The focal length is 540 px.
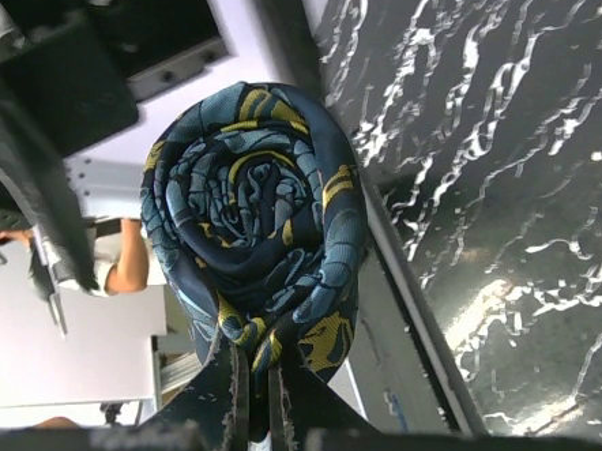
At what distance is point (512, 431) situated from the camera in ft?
0.112

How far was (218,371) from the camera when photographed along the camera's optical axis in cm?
9.9

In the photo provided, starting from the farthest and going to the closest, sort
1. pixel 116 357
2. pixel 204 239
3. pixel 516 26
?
pixel 116 357 > pixel 516 26 > pixel 204 239

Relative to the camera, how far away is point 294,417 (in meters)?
0.081

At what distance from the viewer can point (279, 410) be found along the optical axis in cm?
8.3

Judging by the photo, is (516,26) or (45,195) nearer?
(45,195)

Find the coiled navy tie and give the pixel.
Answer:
[254, 218]

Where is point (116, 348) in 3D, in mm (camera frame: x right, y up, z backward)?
(-857, -569, -2395)

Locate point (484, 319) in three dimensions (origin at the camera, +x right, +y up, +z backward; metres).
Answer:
(0.144, -0.075, -0.426)

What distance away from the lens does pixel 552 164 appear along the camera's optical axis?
0.375 metres

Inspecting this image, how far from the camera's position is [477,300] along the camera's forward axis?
17.10 inches

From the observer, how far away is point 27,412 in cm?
216.0

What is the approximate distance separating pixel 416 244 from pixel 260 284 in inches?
16.00

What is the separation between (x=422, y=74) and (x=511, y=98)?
0.125 meters

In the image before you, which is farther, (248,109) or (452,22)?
(452,22)

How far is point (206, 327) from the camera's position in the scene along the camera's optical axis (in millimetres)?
125

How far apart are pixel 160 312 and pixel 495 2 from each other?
2.355 meters

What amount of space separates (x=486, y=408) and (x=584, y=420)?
3.50 inches
